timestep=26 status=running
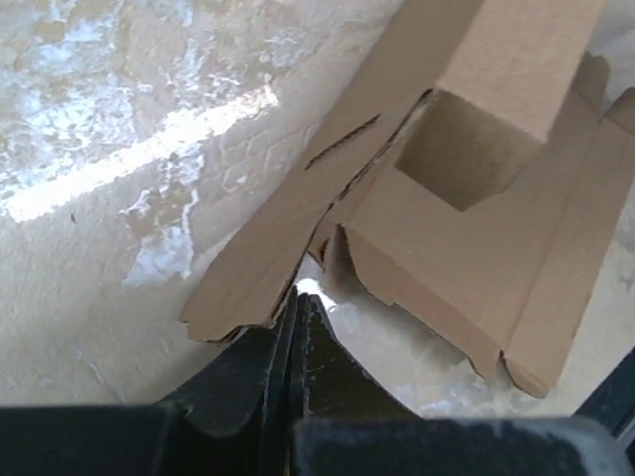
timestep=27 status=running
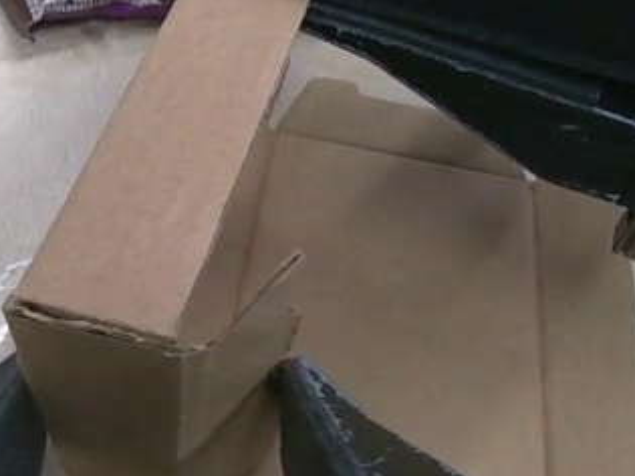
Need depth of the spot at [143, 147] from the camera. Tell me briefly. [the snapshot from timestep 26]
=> The depth is 163 mm.
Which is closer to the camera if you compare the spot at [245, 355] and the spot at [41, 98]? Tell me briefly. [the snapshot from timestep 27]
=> The spot at [245, 355] sits closer.
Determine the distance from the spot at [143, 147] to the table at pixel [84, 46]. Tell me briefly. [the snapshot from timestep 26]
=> They're about 34 mm apart.
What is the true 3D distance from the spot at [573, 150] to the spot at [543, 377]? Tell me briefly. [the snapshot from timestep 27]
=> Estimated: 87 mm.
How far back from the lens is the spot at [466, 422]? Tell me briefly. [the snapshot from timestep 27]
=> Around 208 mm.
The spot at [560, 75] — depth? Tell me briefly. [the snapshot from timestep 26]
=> I'd say 103 mm.
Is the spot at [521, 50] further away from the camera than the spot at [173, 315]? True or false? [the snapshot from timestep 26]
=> False
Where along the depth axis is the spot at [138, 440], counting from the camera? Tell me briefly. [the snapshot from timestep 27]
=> Its depth is about 125 mm.
